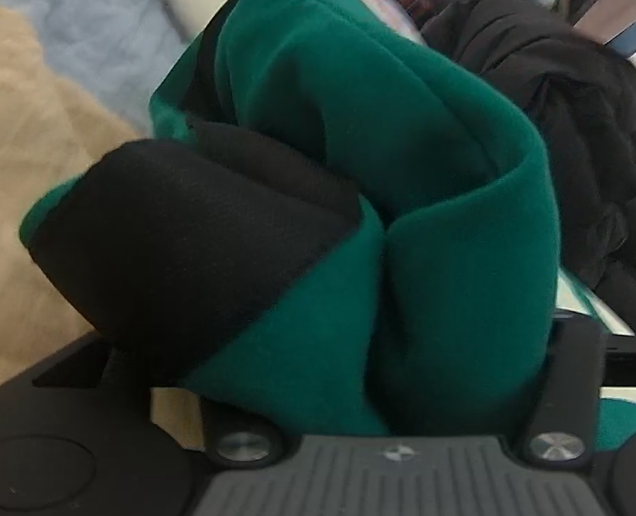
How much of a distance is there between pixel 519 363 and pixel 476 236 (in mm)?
23

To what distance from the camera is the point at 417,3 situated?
1949mm

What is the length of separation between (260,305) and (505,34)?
55.5 cm

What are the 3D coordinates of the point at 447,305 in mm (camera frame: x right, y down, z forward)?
(19, 7, 78)

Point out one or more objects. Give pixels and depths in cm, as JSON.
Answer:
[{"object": "green garment", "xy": [417, 174], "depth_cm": 8.0}]

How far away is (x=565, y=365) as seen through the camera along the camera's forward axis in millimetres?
81

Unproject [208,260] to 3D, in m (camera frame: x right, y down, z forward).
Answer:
(-0.015, 0.001, 0.070)

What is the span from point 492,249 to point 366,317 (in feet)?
0.069

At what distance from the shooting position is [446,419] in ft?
0.276

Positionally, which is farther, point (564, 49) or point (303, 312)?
point (564, 49)

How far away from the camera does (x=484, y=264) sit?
76 millimetres

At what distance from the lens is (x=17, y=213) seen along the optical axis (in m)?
0.164

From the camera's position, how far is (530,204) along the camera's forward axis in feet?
0.240

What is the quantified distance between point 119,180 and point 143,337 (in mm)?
22

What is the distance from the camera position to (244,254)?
70 millimetres

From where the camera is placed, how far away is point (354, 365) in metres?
0.078

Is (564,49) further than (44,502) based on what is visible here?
Yes

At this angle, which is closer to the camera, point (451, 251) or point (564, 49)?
point (451, 251)
